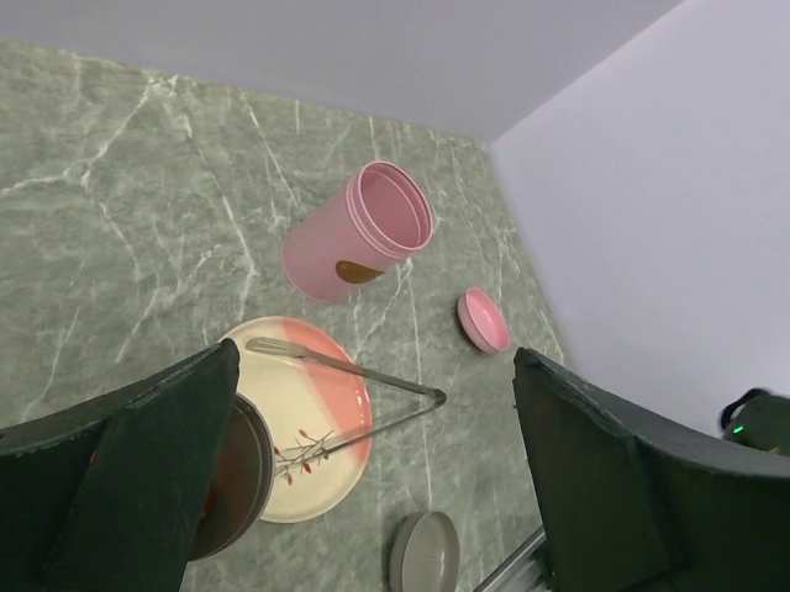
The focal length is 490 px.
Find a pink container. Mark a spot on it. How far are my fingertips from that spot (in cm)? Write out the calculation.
Where the fingertips would meet: at (374, 356), depth ≈ 14.9 cm
Pink container: at (325, 265), depth ≈ 53.8 cm
Forward = object depth - fingertip depth = 53.8 - 14.9 = 38.9 cm
Right of the fingertips ≈ -7.0 cm
Down from the fingertips ≈ -5.5 cm
Total distance = √(forward² + right² + down²) = √(38.9² + (-7.0)² + (-5.5)²) = 39.9 cm
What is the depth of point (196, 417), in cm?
11.9
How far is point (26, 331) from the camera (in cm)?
38.6
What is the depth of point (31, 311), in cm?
39.4
